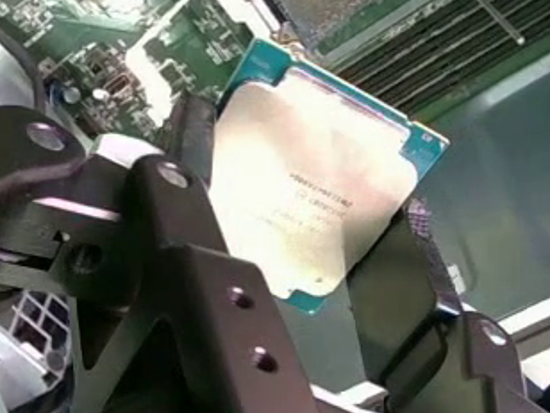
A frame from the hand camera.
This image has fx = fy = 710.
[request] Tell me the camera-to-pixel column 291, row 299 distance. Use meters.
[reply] around 0.160m
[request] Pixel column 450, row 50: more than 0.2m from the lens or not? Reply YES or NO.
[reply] YES
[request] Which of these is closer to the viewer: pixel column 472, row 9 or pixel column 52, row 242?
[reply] pixel column 52, row 242
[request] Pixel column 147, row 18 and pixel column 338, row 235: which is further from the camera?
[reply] pixel column 147, row 18
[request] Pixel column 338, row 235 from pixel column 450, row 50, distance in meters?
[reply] around 0.202m
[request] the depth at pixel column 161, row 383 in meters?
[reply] around 0.079m
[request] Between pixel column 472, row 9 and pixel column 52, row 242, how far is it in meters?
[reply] around 0.264m
